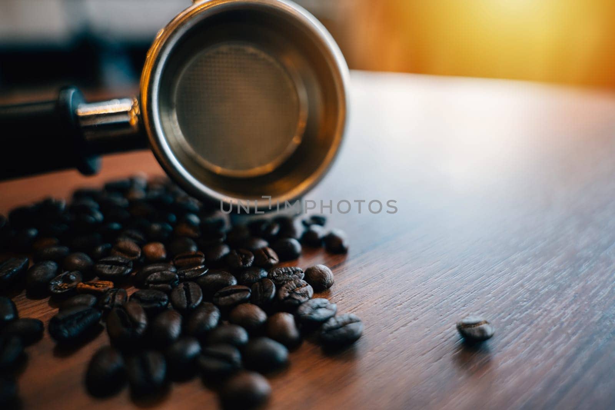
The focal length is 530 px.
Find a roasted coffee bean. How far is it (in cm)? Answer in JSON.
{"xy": [73, 324], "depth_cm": 11.2}
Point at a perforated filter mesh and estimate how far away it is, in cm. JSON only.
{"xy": [237, 109], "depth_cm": 16.0}
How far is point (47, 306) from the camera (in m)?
0.12
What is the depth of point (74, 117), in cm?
14.8
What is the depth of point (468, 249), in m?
0.15
